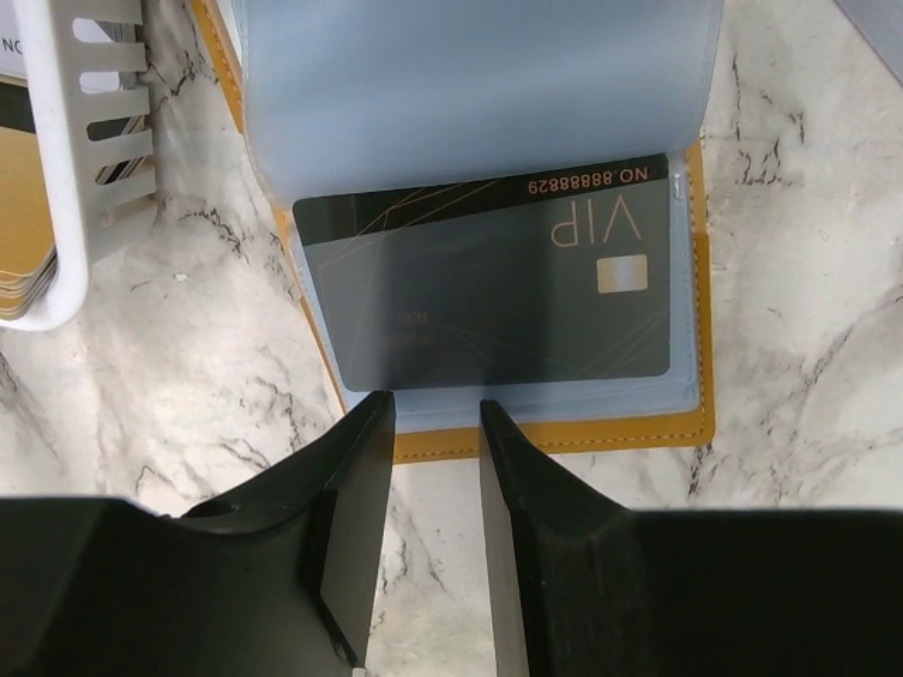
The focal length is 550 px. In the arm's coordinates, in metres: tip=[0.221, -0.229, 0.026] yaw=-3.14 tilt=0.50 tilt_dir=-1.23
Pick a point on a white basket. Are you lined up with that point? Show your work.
White basket: at (95, 217)
Going straight down, the gripper lands at: (434, 409)
Error right in the image: about -0.071 m
Error up in the image: about 0.055 m
Image right, in the arm's axes = (cos(yaw), sin(yaw)) = (cos(-3.14), sin(-3.14)) = (-1.000, -0.002)
Image up, in the arm's axes = (-sin(yaw), cos(yaw)) = (0.002, -1.000)
Move = error right * image right + error up * image up = -0.071 * (-1.000, -0.002) + 0.055 * (0.002, -1.000) = (0.071, -0.055) m
Target = tip + move = (0.221, -0.229) + (0.071, -0.055) = (0.292, -0.284) m
Distance to move = sqrt(0.071^2 + (-0.055)^2) = 0.090 m
Lined up (within 0.02 m)? 0.090 >= 0.02, so no
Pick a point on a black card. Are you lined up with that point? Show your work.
Black card: at (531, 278)
Going straight down, the gripper lands at: (434, 409)
Error right in the image: about 0.024 m
Error up in the image: about 0.039 m
Image right, in the arm's axes = (cos(yaw), sin(yaw)) = (cos(-3.14), sin(-3.14)) = (-1.000, -0.002)
Image up, in the arm's axes = (-sin(yaw), cos(yaw)) = (0.002, -1.000)
Move = error right * image right + error up * image up = 0.024 * (-1.000, -0.002) + 0.039 * (0.002, -1.000) = (-0.024, -0.039) m
Target = tip + move = (0.221, -0.229) + (-0.024, -0.039) = (0.197, -0.268) m
Distance to move = sqrt((-0.024)^2 + (-0.039)^2) = 0.046 m
Lined up (within 0.02 m)? 0.046 >= 0.02, so no
